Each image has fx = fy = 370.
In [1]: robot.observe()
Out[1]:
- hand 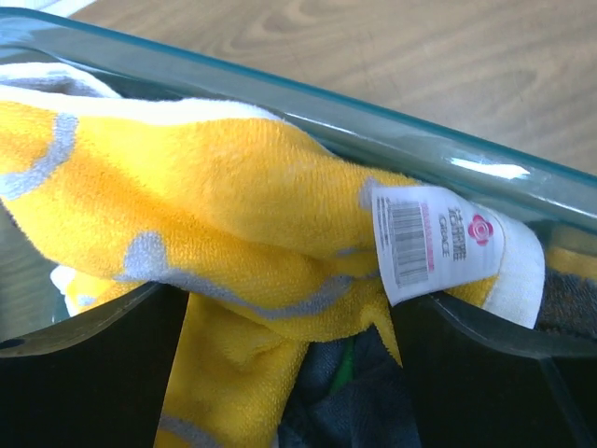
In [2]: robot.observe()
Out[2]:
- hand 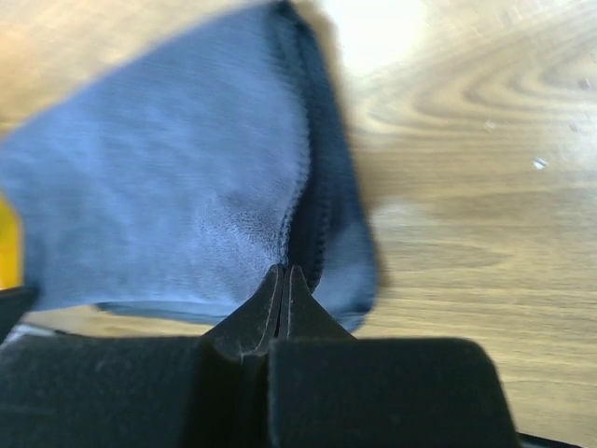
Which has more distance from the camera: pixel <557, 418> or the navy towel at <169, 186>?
The navy towel at <169, 186>

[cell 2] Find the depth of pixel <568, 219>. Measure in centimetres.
14.9 cm

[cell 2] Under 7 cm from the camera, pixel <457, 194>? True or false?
False

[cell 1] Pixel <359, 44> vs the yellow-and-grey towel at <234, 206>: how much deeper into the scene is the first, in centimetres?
8.2 cm

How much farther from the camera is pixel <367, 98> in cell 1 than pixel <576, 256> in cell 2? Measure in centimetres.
3.6 cm

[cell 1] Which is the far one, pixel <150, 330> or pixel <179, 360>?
Pixel <179, 360>

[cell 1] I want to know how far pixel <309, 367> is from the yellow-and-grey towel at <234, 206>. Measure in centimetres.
7.9 cm

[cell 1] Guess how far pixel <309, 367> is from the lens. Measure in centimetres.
14.8 cm

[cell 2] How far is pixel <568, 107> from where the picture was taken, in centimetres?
13.4 cm

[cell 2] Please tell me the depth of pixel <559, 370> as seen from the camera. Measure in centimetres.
17.8 cm

